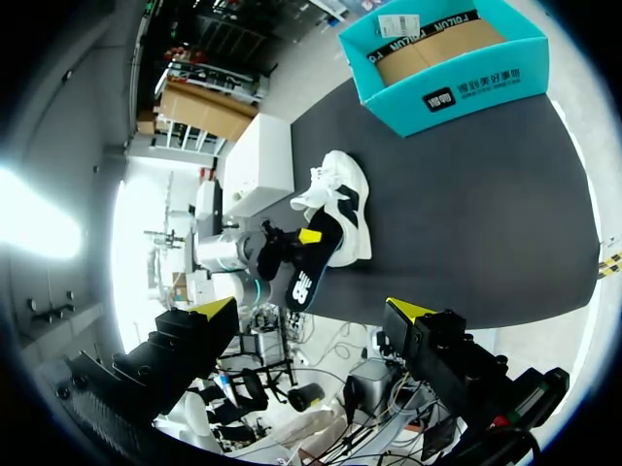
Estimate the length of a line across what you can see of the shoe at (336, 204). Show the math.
True span: about 25.4 cm
Edge pixels: (313, 168), (370, 257)
Apparent span = sqrt((370 - 313)^2 + (257 - 168)^2) = 106 px
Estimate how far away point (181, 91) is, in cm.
222.0
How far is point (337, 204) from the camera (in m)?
0.43
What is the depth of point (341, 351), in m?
1.43
